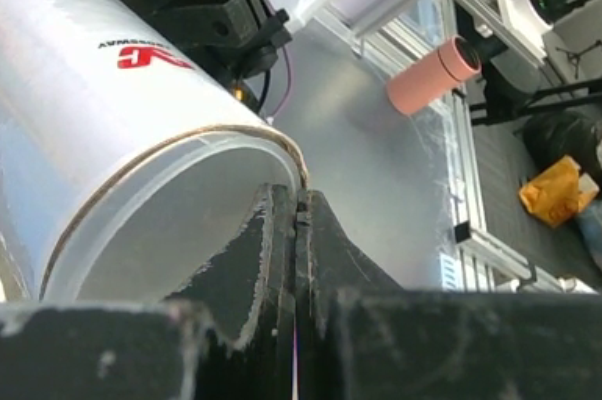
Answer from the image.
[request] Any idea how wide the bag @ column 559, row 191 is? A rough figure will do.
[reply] 1 foot
